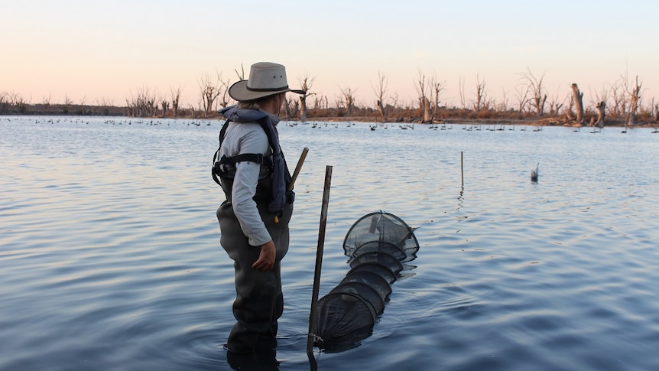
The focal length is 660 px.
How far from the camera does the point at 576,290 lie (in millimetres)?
7359

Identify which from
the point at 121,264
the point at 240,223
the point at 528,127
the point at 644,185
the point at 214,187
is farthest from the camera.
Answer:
the point at 528,127

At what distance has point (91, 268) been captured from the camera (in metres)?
7.60

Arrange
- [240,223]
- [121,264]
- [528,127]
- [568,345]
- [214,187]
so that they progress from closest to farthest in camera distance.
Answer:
[240,223], [568,345], [121,264], [214,187], [528,127]

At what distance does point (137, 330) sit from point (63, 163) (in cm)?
1675

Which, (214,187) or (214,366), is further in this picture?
(214,187)

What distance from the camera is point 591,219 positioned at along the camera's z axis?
12539 mm

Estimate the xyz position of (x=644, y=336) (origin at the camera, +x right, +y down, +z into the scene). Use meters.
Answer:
(2.76, 1.33, 5.80)

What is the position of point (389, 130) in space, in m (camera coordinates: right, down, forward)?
(5.53, -5.07, 60.97)

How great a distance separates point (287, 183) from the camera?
177 inches

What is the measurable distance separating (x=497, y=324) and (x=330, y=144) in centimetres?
3150

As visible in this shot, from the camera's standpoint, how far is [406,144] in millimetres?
37812

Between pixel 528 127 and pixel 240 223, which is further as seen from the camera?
pixel 528 127

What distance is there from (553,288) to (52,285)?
5406 millimetres

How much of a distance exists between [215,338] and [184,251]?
3.38m

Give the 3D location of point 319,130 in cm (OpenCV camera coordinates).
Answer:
(-85, -490, 5891)

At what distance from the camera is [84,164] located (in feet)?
67.5

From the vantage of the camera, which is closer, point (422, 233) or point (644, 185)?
point (422, 233)

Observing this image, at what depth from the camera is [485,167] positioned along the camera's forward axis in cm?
2358

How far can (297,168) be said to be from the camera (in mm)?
4434

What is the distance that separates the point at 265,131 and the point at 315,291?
129 centimetres

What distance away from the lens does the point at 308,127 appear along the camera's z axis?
67.6 metres

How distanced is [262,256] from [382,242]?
3863mm
